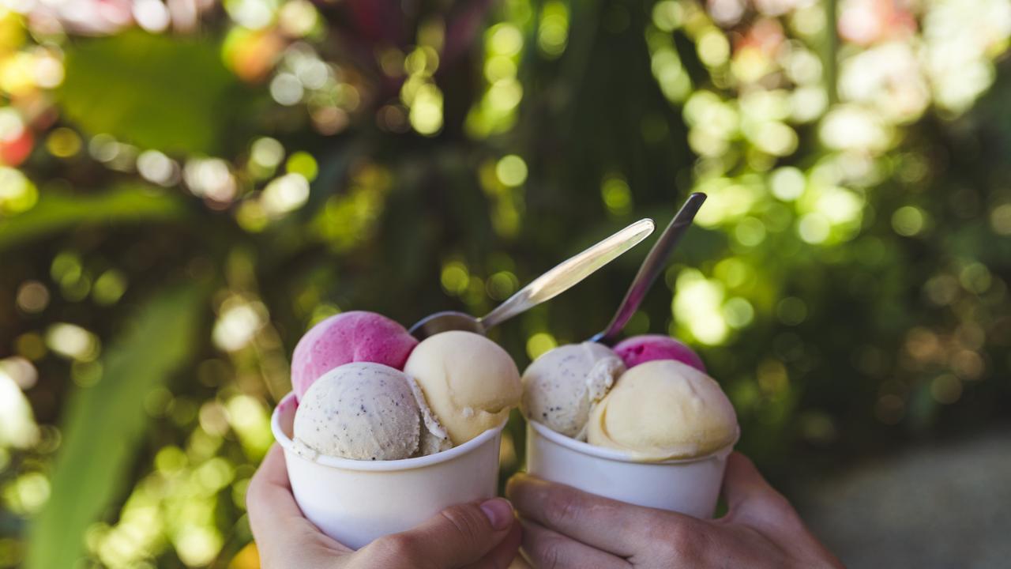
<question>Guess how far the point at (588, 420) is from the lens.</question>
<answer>Looks like 18.0 inches.</answer>
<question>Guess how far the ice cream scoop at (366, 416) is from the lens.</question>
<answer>Looks like 15.9 inches.</answer>
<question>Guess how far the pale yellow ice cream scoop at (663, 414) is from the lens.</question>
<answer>Looks like 16.9 inches.</answer>
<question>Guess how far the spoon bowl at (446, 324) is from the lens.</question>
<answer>Looks like 20.2 inches.</answer>
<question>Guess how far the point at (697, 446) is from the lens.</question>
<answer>Looks like 16.9 inches.</answer>
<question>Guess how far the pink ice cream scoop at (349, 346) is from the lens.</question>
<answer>Looks like 17.5 inches.</answer>
